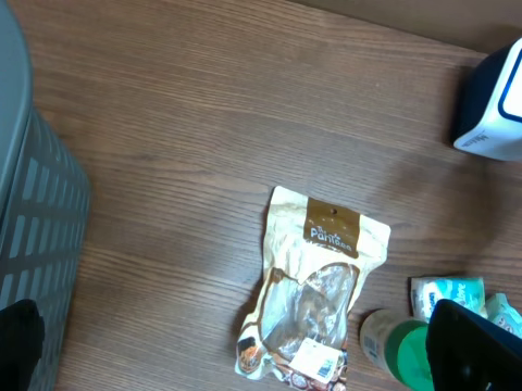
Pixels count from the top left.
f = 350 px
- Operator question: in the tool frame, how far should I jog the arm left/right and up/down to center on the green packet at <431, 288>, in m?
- 0.25 metres right / 0.20 metres down
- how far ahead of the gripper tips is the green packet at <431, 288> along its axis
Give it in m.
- 0.25 metres
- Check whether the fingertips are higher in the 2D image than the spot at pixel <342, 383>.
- Yes
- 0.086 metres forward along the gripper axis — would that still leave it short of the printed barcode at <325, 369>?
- Yes
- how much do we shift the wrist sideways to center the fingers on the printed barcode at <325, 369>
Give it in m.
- 0.12 metres right
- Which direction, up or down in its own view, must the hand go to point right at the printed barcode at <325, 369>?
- Down
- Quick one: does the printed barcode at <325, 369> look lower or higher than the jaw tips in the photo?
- Lower
